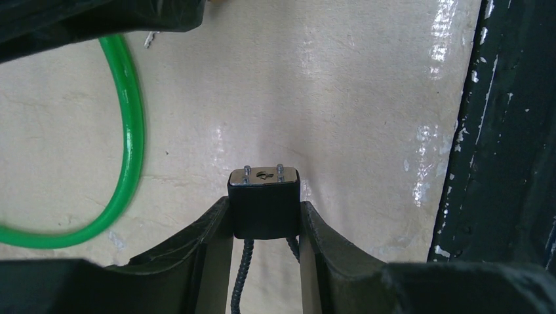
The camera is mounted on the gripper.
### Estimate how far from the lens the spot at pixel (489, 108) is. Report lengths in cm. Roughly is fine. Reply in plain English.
The spot at pixel (489, 108) appears at a camera distance of 15 cm.

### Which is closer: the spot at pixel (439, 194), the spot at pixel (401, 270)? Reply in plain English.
Between the spot at pixel (401, 270) and the spot at pixel (439, 194), the nearer to the camera turns out to be the spot at pixel (401, 270).

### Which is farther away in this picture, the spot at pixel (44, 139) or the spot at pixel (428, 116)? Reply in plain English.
In this photo, of the spot at pixel (44, 139) and the spot at pixel (428, 116), the more distant one is the spot at pixel (44, 139).

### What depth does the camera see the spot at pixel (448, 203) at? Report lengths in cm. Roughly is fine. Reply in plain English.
From the viewpoint of this photo, the spot at pixel (448, 203) is 17 cm away.

